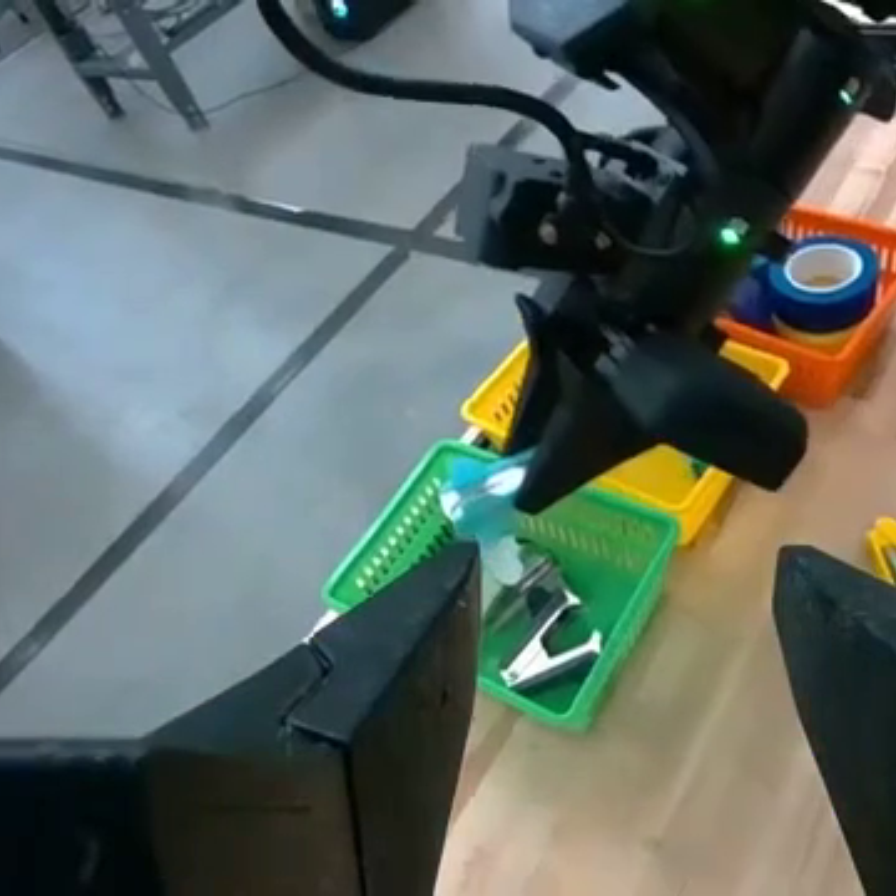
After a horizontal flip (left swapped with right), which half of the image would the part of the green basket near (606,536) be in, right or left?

Left.

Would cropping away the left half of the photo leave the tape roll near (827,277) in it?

Yes.

